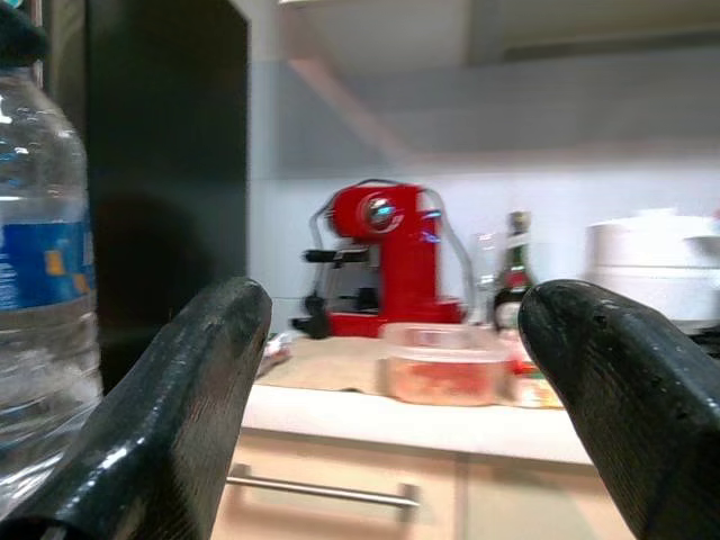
1. How far away from the viewer does the surface at (x=372, y=110) sit? Answer in a sentence.
From the viewpoint of this photo, the surface at (x=372, y=110) is 99.3 centimetres away.
2. Tell me the distance from the viewpoint to the surface at (x=412, y=375). Answer in a sentence.
The surface at (x=412, y=375) appears at a camera distance of 42.1 centimetres.
3. The surface at (x=329, y=44) and the surface at (x=414, y=352): which of them is farther from the lens? Answer in a sentence.
Out of the surface at (x=329, y=44) and the surface at (x=414, y=352), the one further from the camera is the surface at (x=329, y=44).
